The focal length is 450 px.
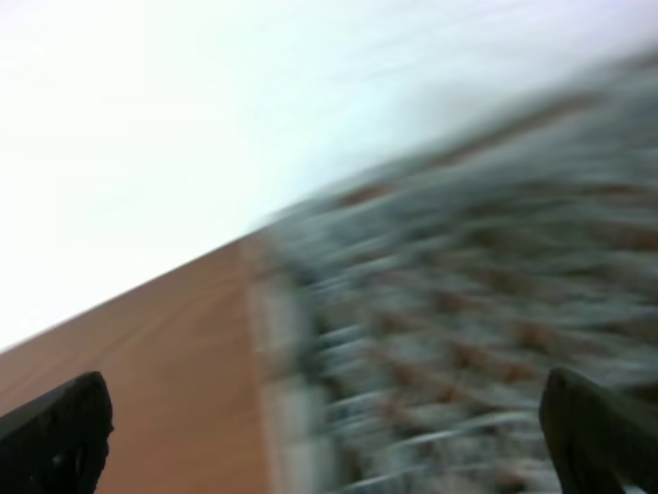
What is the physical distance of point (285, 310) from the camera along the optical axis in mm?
385

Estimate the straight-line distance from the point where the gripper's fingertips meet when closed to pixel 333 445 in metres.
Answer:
0.282

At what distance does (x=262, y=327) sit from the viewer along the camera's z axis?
1.644ft

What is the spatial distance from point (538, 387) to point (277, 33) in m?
0.359

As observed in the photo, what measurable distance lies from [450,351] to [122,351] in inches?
16.58

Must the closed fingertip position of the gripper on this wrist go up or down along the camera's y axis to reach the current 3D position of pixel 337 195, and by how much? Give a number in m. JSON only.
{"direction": "up", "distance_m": 0.083}

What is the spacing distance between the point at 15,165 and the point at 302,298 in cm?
31.8

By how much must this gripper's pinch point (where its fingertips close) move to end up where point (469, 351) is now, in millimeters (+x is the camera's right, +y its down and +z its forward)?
(123, 55, 288)

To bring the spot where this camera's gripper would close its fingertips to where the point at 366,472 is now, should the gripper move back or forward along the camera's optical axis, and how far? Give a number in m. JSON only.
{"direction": "forward", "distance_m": 0.268}

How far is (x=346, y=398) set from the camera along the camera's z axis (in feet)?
1.329

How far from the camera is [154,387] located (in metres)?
0.524

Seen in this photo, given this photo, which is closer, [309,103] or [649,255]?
[649,255]

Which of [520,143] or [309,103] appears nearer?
[520,143]

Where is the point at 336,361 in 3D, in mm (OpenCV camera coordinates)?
(7, 109, 425)

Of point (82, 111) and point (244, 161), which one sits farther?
point (244, 161)

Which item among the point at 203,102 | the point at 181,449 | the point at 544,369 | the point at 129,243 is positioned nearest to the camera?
the point at 544,369

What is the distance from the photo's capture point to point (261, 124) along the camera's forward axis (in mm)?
449

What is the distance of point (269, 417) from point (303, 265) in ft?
0.512

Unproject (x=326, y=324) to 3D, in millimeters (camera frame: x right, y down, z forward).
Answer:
(-2, 77, 443)

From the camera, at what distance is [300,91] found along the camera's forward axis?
42.8 cm

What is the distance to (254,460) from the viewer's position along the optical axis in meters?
0.428

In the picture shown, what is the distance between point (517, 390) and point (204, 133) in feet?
1.206

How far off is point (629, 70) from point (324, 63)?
0.826 ft

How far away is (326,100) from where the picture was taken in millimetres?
442

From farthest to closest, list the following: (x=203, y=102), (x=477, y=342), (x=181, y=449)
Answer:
(x=181, y=449)
(x=203, y=102)
(x=477, y=342)

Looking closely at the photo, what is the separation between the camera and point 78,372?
1.936ft

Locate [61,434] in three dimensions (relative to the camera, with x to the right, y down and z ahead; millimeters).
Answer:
(-47, 33, 77)
